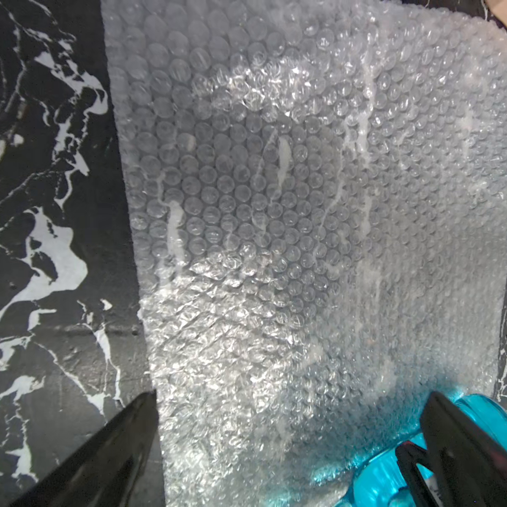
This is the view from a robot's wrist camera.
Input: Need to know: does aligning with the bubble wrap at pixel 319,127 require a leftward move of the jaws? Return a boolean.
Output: false
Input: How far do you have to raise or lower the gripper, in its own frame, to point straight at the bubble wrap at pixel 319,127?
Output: up by 7.1 cm
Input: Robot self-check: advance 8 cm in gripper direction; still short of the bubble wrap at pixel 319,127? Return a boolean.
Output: true
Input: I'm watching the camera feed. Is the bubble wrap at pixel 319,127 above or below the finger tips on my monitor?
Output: above
